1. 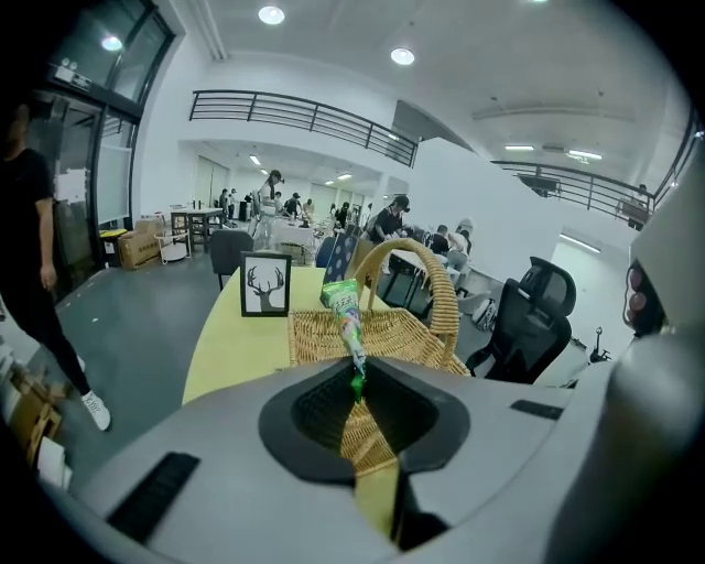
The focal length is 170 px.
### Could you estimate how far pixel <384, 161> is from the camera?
4.00 m

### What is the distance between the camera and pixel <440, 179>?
3.42 m

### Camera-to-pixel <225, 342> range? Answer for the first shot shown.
0.36 m

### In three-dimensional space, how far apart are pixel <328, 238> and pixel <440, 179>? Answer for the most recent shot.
3.62 m

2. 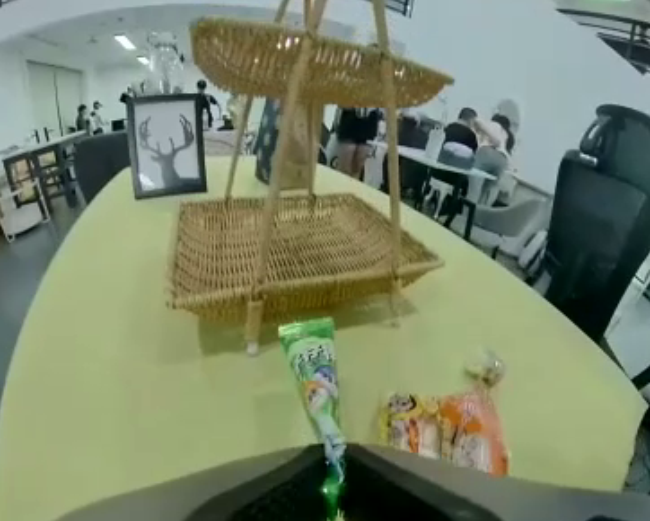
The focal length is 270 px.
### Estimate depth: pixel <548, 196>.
2.17 m

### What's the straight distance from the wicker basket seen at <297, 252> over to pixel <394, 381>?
0.19 m

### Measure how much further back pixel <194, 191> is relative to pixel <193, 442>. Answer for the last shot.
0.42 m

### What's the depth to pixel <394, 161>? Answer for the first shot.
4.08 m

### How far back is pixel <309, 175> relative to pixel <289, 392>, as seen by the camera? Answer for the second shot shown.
0.42 m

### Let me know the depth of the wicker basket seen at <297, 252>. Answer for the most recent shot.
0.33 m

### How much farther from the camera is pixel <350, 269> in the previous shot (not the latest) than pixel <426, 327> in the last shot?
0.26 m

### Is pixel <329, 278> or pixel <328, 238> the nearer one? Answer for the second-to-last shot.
Pixel <329, 278>

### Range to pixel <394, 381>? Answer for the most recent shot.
0.20 m

